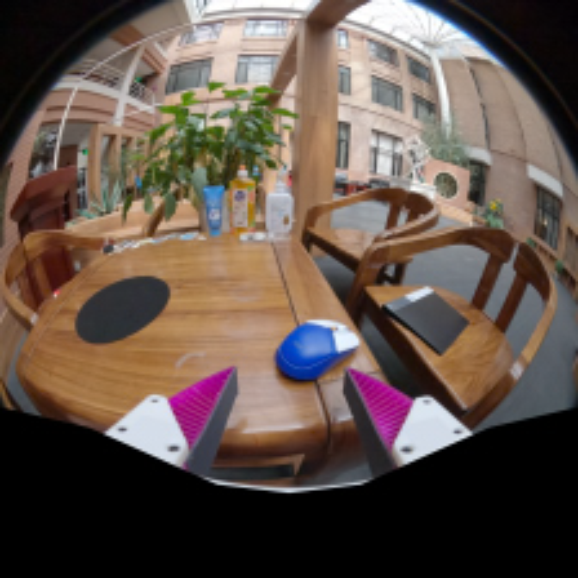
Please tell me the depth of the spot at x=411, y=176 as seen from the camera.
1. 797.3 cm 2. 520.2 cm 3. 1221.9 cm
2. 520.2 cm
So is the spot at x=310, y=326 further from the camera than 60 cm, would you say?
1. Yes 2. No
2. No
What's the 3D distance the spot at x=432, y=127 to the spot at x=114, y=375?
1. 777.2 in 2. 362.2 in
2. 362.2 in
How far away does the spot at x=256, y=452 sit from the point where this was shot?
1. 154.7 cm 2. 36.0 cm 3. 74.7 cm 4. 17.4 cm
4. 17.4 cm
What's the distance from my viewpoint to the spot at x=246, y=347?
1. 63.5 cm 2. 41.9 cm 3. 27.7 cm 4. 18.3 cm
3. 27.7 cm
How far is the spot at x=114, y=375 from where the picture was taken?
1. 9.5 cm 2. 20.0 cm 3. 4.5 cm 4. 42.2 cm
2. 20.0 cm
